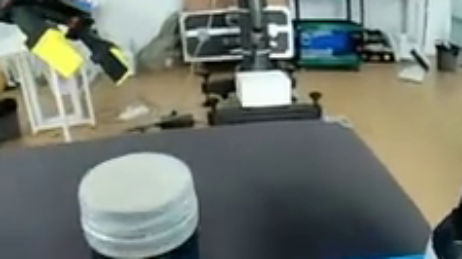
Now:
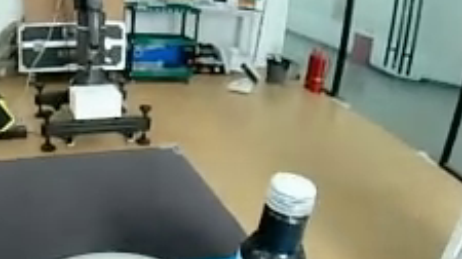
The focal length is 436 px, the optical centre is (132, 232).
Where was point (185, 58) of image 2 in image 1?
[354, 45]
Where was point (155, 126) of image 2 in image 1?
[326, 114]
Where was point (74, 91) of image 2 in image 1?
[241, 78]
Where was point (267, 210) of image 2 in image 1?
out of view
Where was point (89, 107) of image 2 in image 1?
[257, 95]
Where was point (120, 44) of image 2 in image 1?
[286, 30]
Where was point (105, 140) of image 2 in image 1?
[275, 129]
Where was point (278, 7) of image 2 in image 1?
out of view
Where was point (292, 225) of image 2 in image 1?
out of view
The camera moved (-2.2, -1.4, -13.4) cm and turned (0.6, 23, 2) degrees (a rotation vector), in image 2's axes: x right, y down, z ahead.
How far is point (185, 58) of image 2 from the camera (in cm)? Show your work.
In image 1: (354, 45)
Lens distortion: too large to triangulate
Estimated depth ≈ 412.3 cm
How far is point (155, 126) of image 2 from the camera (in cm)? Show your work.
In image 1: (326, 114)
Lens distortion: too large to triangulate
Estimated depth ≈ 301.8 cm
